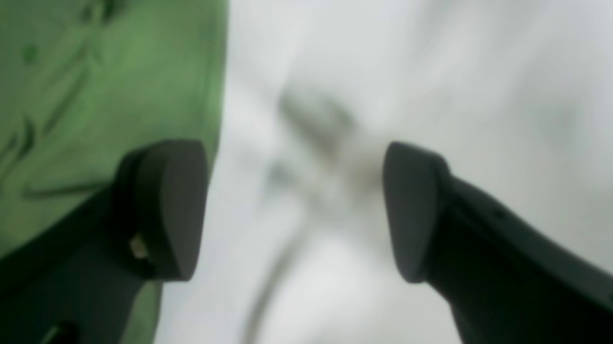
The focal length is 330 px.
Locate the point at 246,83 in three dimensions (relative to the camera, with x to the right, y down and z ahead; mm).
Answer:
(-35, -52, 196)

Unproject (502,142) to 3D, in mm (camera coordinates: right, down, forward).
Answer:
(100, -15, 175)

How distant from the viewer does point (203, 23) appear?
199 millimetres

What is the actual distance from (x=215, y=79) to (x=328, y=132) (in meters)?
0.08

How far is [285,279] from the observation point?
0.612 ft

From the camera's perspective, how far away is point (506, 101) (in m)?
0.17

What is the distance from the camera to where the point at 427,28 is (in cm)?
18.3

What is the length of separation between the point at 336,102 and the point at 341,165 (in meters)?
0.04

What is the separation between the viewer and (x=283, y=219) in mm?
189

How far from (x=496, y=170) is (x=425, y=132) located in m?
0.04

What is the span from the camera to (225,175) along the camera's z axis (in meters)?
0.20

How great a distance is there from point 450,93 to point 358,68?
0.167 ft

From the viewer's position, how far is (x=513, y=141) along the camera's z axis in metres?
0.17

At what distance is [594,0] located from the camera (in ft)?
0.55
